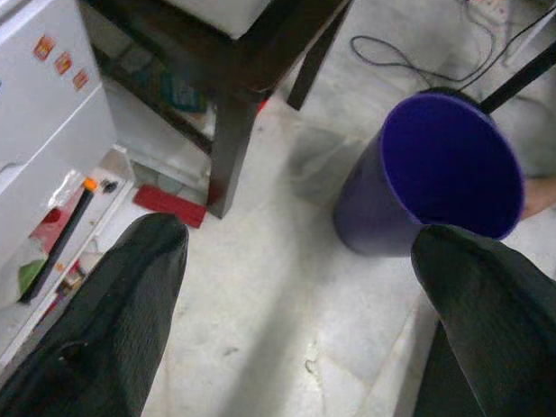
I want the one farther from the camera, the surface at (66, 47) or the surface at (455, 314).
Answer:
The surface at (66, 47) is the more distant one.
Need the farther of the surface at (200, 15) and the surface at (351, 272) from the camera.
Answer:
The surface at (351, 272) sits farther back.
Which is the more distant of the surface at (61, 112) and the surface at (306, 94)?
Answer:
My answer is the surface at (306, 94).
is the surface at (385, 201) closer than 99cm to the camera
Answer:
yes
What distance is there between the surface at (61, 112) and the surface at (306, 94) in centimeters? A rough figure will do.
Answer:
59cm
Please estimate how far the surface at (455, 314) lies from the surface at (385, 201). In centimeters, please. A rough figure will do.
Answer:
That's roughly 53cm.
